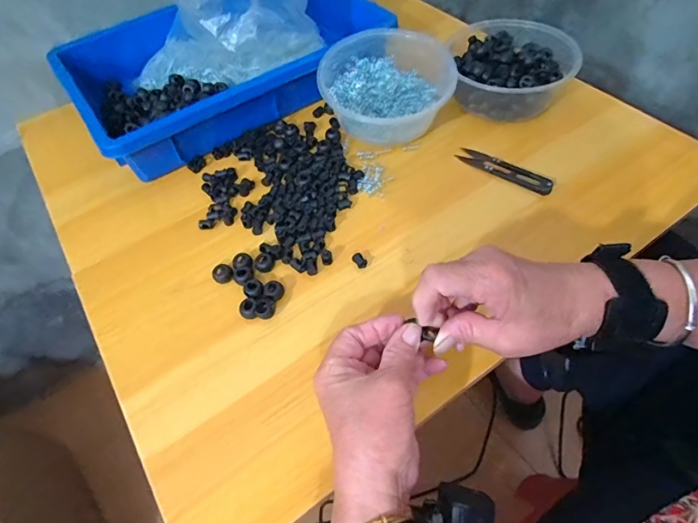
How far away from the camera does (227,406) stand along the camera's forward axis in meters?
0.310

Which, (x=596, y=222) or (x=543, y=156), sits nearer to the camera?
(x=596, y=222)

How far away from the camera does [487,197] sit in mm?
419

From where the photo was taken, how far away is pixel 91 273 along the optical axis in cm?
40.2

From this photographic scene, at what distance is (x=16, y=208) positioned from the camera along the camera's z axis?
2.088 ft

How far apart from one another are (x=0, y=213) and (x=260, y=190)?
18.20 inches

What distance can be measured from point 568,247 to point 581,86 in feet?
0.811

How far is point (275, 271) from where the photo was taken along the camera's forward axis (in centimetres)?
38.6

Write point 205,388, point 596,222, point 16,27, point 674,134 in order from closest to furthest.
point 205,388, point 596,222, point 674,134, point 16,27

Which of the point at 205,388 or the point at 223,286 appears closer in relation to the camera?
the point at 205,388

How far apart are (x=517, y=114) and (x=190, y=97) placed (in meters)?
0.378

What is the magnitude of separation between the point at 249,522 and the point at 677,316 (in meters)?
0.297

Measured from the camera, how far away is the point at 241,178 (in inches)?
17.95

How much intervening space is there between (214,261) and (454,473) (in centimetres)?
58.1

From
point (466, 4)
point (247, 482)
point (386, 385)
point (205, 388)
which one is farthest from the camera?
point (466, 4)

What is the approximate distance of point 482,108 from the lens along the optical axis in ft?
1.584

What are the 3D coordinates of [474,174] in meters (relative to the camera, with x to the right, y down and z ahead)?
(0.131, -0.091, 0.442)

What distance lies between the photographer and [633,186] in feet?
1.394

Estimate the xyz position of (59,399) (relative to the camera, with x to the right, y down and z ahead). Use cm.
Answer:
(-59.9, 28.6, 87.0)

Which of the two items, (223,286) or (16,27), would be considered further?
(16,27)

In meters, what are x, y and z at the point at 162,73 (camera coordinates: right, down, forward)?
(-0.238, -0.239, 0.548)

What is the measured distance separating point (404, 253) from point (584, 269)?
15.5cm

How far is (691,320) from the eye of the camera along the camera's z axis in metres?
0.253
